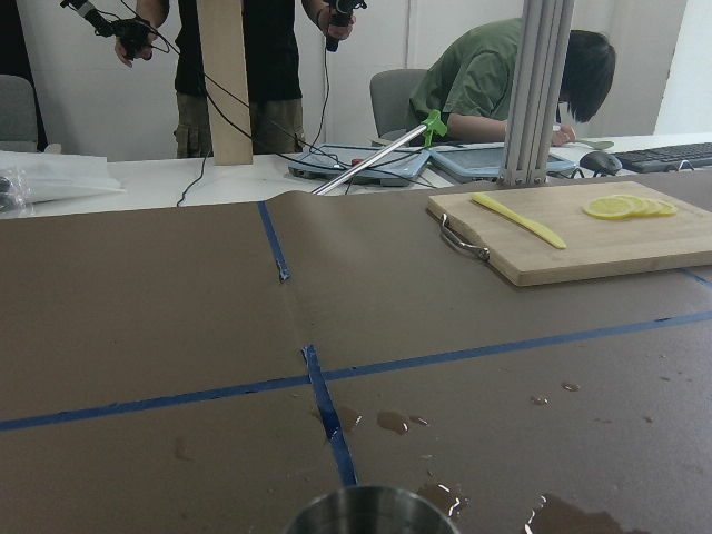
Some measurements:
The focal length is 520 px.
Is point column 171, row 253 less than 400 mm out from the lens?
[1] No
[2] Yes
[1] No
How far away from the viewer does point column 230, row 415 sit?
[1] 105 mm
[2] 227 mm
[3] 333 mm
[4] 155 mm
[3] 333 mm
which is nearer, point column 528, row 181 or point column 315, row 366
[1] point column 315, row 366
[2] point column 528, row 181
[1] point column 315, row 366
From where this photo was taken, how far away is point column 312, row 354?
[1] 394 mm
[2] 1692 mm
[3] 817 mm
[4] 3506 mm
[1] 394 mm
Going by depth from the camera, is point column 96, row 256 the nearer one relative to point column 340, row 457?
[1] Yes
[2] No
[2] No
